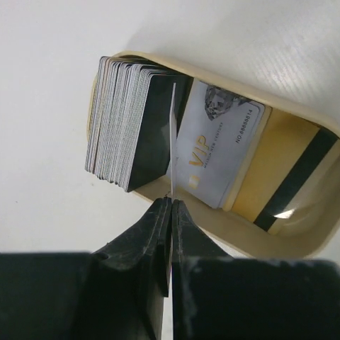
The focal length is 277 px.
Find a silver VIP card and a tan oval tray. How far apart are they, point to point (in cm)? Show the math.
Silver VIP card: at (219, 145), depth: about 20.0 cm
Tan oval tray: at (305, 241), depth: about 18.6 cm
Gap across the image: about 8.8 cm
Depth gap = 20.0 - 18.6 = 1.4 cm
Straight-line distance = sqrt(gap across the image^2 + depth gap^2) = sqrt(8.8^2 + 1.4^2) = 8.9 cm
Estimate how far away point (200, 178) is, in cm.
21.8
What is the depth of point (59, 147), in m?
0.30
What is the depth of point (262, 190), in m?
0.20
